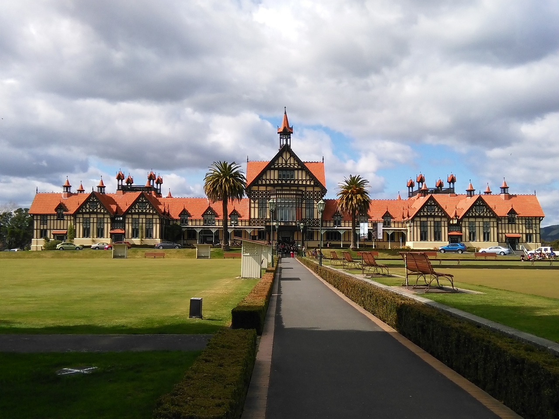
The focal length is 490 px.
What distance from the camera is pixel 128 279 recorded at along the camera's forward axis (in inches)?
995

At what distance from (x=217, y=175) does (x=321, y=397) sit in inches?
2472

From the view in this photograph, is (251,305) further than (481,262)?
No

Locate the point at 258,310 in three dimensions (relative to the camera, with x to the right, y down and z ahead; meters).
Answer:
(-0.45, 2.17, 10.59)

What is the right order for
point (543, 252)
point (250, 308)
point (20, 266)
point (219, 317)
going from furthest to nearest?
point (543, 252)
point (20, 266)
point (219, 317)
point (250, 308)

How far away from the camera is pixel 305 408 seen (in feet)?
20.7

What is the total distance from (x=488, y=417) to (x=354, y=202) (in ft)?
205

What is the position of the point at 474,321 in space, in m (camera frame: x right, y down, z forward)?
(3.71, 2.13, 9.36)

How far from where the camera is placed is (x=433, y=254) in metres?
44.0

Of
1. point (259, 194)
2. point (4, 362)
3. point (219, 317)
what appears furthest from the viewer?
point (259, 194)

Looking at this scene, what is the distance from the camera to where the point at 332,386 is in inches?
283

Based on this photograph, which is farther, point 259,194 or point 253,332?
point 259,194

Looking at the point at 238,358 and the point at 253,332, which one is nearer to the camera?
the point at 238,358

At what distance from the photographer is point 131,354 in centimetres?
870

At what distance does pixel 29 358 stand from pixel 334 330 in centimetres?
627

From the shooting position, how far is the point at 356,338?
10430 millimetres

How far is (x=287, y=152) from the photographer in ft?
244

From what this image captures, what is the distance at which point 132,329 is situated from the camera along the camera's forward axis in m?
11.1

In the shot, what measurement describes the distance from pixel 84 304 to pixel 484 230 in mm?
74138

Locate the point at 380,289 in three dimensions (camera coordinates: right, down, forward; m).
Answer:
(2.88, 2.28, 14.03)

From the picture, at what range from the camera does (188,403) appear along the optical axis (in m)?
4.90

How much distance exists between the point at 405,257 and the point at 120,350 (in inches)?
452

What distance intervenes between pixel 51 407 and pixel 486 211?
80.6 metres
